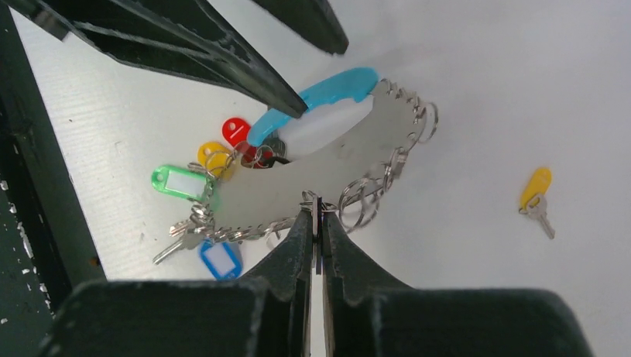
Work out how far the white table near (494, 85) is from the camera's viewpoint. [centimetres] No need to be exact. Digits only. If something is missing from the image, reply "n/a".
32
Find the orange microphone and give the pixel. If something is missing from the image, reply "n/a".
n/a
